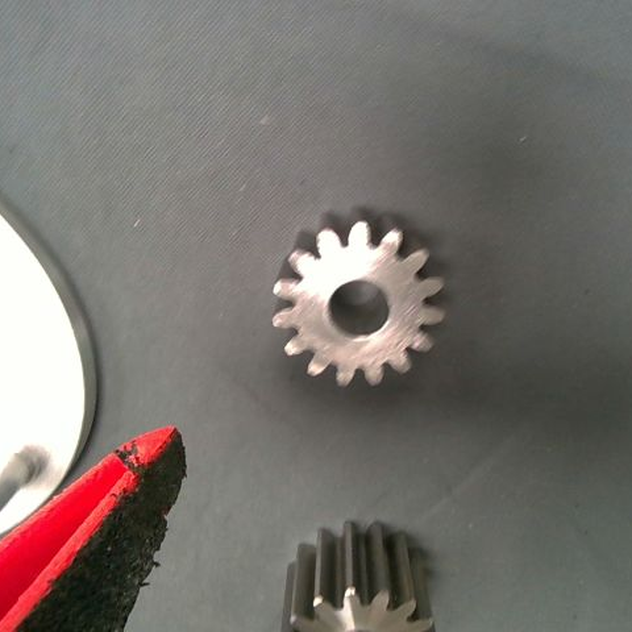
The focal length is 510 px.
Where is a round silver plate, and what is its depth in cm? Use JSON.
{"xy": [24, 352], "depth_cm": 13.4}
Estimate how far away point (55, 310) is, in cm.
13.1
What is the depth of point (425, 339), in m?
0.130
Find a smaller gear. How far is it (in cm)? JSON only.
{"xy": [357, 582], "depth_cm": 15.7}
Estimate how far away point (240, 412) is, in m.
0.155
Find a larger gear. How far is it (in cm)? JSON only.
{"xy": [360, 262], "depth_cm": 12.0}
